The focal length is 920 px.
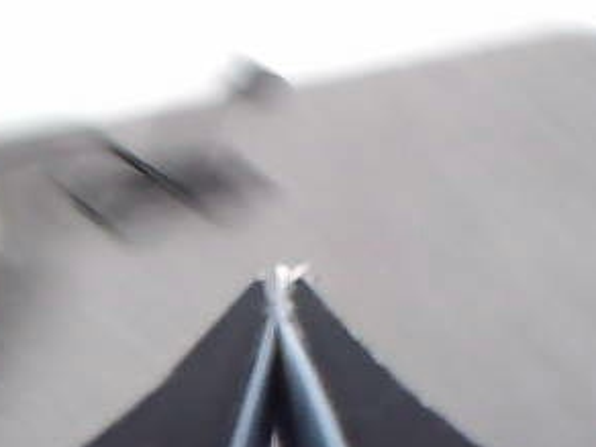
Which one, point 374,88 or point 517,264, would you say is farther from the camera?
point 374,88

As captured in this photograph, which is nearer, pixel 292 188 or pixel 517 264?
pixel 517 264

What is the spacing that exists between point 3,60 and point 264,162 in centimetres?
24.1

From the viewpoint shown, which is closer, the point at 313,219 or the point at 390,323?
the point at 390,323

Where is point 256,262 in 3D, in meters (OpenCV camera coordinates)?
(-0.027, 0.025, 0.603)

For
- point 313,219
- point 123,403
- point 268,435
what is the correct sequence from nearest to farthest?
point 268,435 < point 123,403 < point 313,219

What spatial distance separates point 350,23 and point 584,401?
41.5cm

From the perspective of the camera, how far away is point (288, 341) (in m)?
0.110

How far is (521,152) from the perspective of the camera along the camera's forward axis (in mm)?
679

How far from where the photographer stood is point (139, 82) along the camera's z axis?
78.7 centimetres

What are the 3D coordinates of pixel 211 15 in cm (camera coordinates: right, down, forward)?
(-7.3, -17.6, 76.3)

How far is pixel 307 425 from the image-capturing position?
10.0cm

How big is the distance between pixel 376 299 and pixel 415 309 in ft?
0.084

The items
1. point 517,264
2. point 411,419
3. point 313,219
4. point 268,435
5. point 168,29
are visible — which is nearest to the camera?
point 411,419

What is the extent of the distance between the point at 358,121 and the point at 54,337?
0.312m

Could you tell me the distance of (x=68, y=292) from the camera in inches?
23.49

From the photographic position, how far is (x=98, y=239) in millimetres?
646

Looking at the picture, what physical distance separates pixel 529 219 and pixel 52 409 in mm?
317

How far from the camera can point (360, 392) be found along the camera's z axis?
0.316ft

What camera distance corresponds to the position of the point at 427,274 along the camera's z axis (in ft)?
1.882

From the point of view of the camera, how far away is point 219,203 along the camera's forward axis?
665 mm

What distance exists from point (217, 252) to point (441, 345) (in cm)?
17.0

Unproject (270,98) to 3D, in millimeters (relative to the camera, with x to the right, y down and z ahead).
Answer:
(-24, -110, 804)
